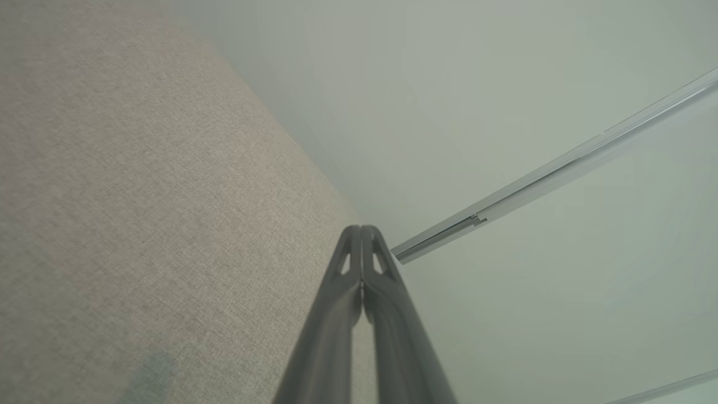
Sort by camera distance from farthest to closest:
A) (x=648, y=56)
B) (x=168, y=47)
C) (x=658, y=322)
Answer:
(x=658, y=322)
(x=648, y=56)
(x=168, y=47)

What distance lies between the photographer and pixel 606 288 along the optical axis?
31.69 inches

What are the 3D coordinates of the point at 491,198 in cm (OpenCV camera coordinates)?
(31.3, -0.8, 71.9)

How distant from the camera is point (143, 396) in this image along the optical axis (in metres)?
0.13

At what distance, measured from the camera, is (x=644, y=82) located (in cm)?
56.3

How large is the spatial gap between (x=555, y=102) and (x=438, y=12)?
0.30m

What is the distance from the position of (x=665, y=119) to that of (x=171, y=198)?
2.889 ft

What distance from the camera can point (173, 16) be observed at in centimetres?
32.2

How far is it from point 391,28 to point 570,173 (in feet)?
1.68

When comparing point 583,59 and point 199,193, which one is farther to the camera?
point 583,59

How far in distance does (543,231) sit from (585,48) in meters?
0.42

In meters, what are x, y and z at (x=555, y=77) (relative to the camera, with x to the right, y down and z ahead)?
(0.385, -0.244, 0.575)

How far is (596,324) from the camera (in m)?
0.86

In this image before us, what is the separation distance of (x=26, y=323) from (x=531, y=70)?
0.72m

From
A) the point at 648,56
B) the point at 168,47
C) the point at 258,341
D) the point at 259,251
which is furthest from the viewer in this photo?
the point at 648,56

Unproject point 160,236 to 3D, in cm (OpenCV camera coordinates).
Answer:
(-11.3, 2.0, 17.5)

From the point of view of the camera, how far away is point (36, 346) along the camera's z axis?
113mm

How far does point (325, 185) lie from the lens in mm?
389

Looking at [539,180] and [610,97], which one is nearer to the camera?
[610,97]

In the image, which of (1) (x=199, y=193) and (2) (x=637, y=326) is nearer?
(1) (x=199, y=193)

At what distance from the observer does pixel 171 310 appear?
6.30 inches

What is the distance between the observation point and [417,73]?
0.59 meters

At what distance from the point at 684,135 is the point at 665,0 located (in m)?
0.29
